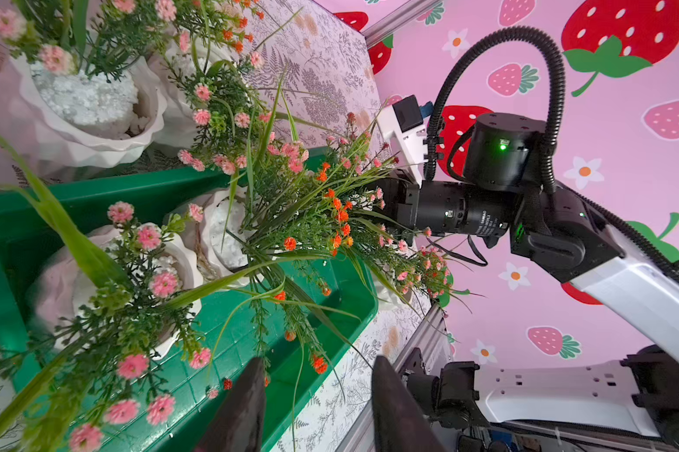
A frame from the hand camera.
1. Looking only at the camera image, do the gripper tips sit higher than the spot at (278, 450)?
Yes.
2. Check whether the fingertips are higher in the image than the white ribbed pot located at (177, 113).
No.
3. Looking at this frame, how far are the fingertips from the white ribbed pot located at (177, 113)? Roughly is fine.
About 231 millimeters.
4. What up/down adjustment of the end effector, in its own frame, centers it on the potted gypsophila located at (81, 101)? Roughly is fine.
54 millimeters up.
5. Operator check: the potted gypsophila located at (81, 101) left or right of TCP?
Left.
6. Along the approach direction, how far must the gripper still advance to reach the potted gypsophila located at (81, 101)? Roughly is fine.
About 147 millimeters.
